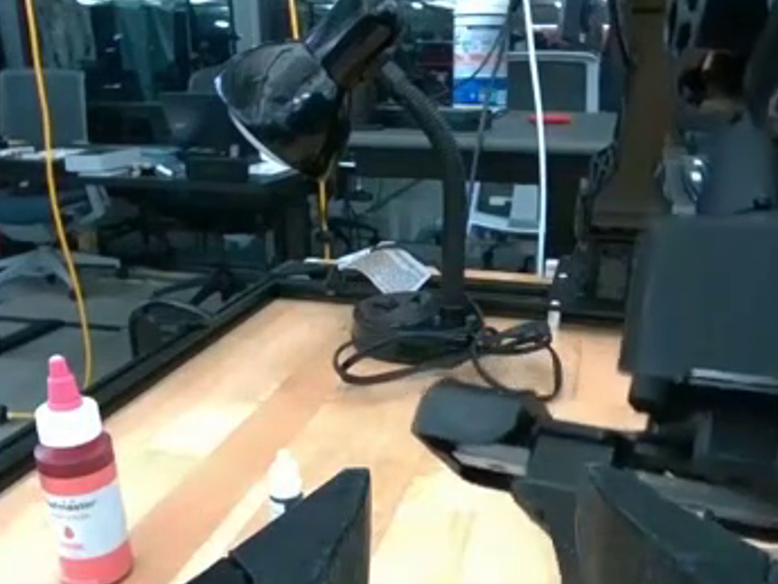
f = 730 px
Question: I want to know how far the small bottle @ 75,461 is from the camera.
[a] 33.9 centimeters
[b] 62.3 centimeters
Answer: [a] 33.9 centimeters

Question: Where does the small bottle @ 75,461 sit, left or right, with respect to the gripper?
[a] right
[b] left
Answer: [b] left

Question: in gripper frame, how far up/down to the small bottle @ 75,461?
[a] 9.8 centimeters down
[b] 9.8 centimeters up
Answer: [a] 9.8 centimeters down

